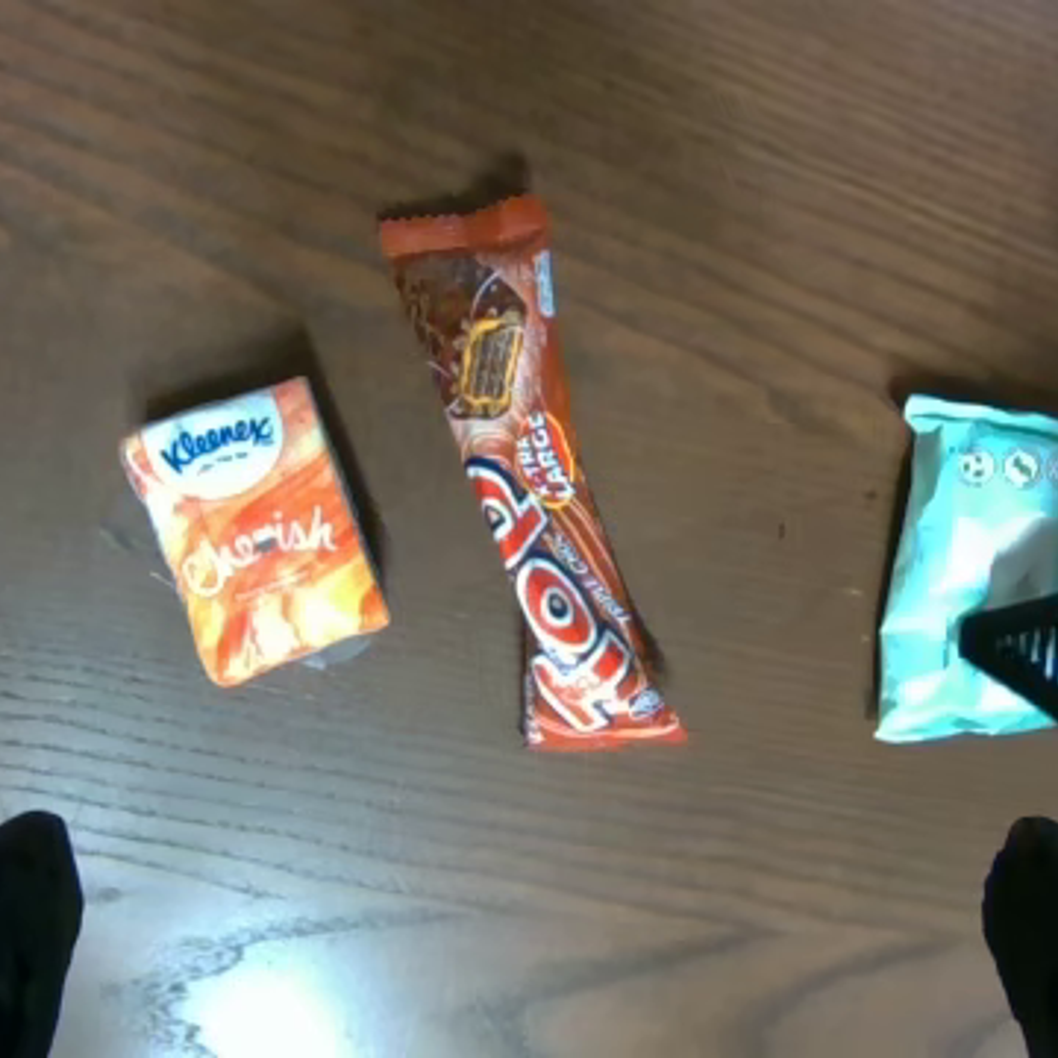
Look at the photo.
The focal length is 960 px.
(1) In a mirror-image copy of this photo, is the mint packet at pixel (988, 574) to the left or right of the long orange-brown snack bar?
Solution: left
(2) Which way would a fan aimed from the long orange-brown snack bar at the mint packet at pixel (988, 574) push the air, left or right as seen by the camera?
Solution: right
